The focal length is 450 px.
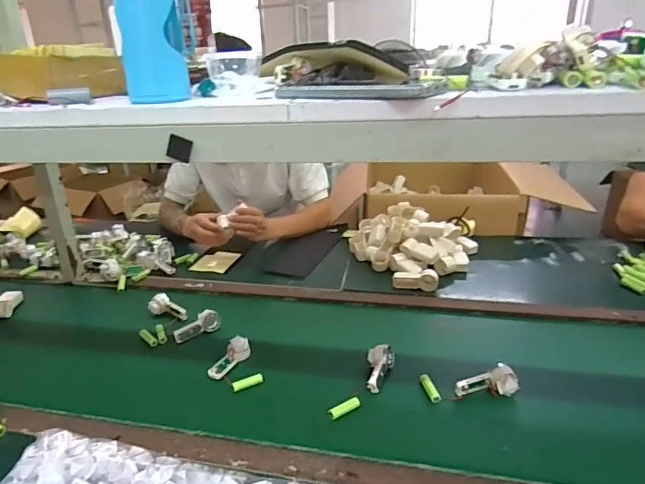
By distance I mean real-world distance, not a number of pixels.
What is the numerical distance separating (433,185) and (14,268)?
150.1 cm

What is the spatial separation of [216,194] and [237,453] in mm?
963

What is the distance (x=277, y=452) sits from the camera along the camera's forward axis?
61.1 centimetres

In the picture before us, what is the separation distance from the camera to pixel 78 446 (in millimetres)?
546

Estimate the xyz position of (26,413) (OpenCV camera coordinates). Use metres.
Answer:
(-0.469, 0.272, 0.680)

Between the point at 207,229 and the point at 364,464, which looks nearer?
the point at 364,464

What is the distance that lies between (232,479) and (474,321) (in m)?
0.60

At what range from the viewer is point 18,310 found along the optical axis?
0.97m

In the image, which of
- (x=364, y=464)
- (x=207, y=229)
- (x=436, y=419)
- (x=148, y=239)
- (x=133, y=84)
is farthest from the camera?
(x=148, y=239)

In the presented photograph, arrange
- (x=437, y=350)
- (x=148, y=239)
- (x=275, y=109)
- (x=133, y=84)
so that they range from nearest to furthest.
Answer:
(x=275, y=109), (x=133, y=84), (x=437, y=350), (x=148, y=239)

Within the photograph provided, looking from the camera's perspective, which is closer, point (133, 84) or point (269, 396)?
point (133, 84)

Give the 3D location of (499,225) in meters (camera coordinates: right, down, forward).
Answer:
(0.483, -0.046, 1.300)

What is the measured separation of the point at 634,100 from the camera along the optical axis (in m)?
0.41

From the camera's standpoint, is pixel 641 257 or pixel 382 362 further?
pixel 641 257

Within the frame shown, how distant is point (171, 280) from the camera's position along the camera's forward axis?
1.06m

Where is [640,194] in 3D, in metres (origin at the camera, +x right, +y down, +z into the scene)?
(0.827, -0.124, 1.271)

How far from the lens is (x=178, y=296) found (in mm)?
1006

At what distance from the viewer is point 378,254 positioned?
112.7 cm

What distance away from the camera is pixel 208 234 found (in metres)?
1.09

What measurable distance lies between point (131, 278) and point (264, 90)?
0.73 metres

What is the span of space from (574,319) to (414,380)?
1.338 ft

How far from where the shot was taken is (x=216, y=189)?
1.43 metres

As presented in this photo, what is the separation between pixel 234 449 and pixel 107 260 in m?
0.68
